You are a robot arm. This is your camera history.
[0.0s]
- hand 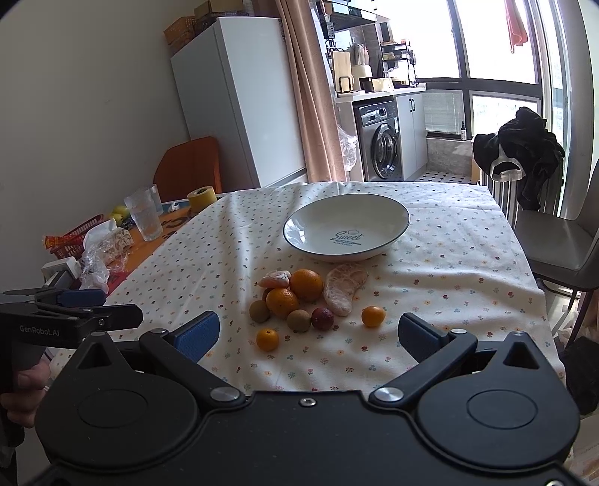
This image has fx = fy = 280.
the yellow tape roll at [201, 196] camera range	71.2 cm
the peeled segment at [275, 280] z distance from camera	33.1 cm
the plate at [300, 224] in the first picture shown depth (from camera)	48.1 cm
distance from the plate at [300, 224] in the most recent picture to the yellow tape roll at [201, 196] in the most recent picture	37.2 cm
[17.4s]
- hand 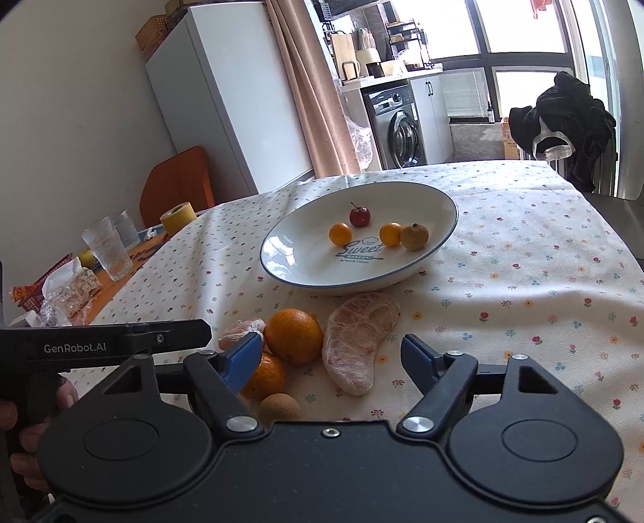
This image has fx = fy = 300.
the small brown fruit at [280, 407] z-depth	15.9 cm
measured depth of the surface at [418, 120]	190.8 cm
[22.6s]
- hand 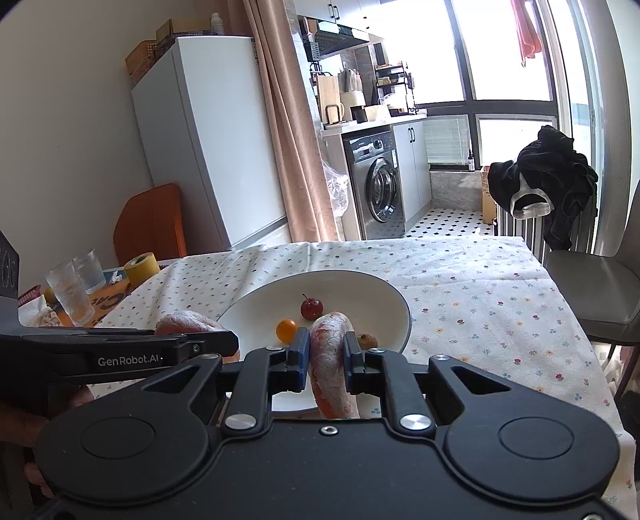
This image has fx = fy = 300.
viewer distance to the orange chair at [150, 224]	108.0 cm
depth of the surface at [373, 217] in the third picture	183.9 cm
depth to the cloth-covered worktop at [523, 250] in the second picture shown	23.9 cm
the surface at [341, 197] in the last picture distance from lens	151.0 cm
